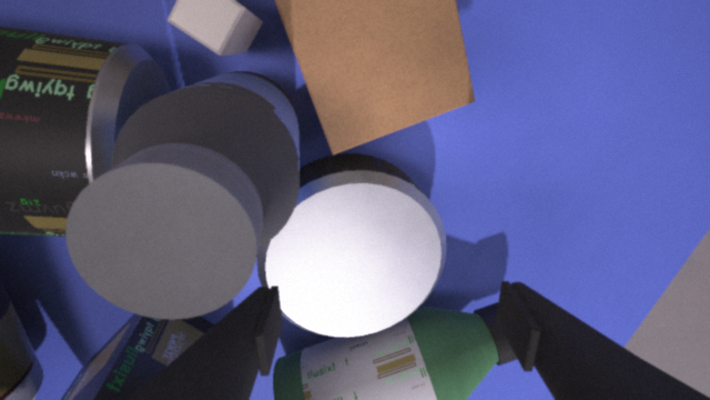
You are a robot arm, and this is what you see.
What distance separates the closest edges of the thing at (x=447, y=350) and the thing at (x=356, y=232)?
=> 1 cm
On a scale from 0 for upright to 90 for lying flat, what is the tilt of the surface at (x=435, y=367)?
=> 52 degrees
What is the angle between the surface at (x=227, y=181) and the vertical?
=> 0 degrees
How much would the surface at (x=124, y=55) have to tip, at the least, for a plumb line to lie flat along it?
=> 12 degrees
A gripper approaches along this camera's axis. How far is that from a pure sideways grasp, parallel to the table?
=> 66 degrees
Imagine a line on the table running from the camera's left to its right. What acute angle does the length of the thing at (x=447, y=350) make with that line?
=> 17 degrees
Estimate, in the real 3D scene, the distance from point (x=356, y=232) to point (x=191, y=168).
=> 10 cm
